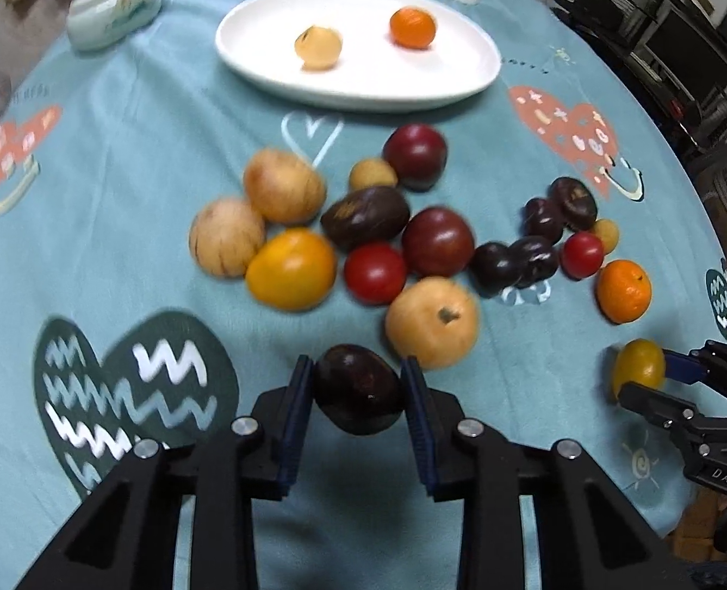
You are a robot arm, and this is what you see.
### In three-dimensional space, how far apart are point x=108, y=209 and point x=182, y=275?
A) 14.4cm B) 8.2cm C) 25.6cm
B)

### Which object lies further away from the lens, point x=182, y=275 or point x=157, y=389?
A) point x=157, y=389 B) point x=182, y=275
B)

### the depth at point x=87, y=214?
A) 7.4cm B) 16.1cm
B)

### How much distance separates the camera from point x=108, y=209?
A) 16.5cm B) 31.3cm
A)

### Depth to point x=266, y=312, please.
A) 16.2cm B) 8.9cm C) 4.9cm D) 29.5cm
A)

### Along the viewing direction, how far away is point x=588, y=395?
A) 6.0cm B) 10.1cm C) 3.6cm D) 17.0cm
D)

